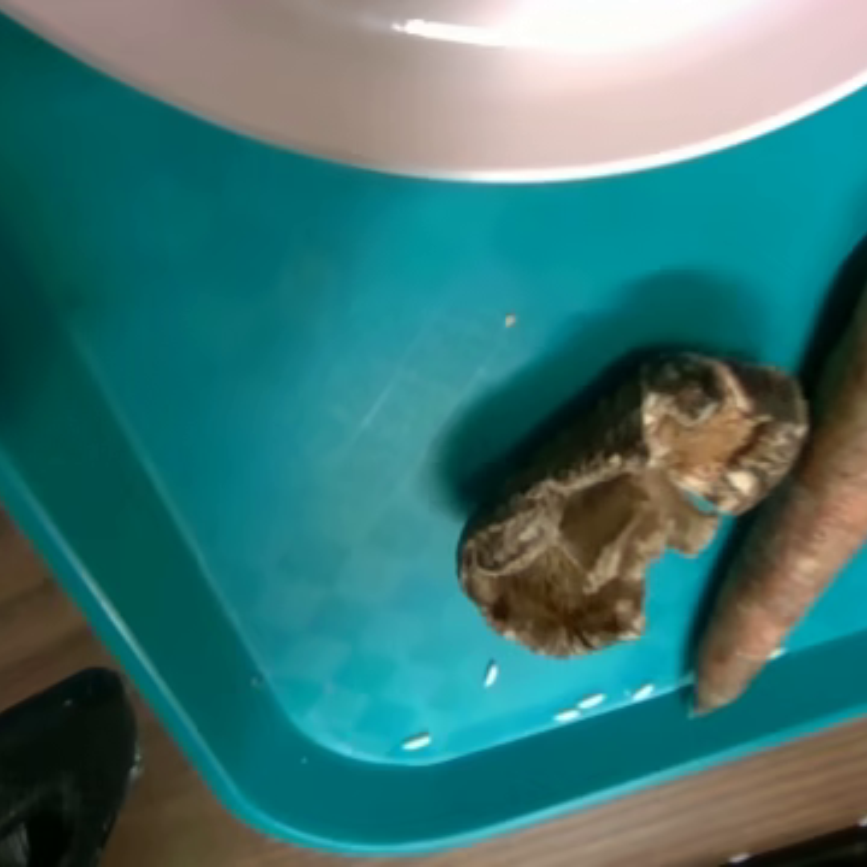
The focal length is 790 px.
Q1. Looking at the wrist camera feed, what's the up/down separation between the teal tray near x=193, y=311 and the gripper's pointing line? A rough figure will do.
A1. The teal tray is 4 centimetres up.

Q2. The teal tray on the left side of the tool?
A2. yes

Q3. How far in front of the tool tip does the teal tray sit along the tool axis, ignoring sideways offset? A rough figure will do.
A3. The teal tray is 5 centimetres ahead.

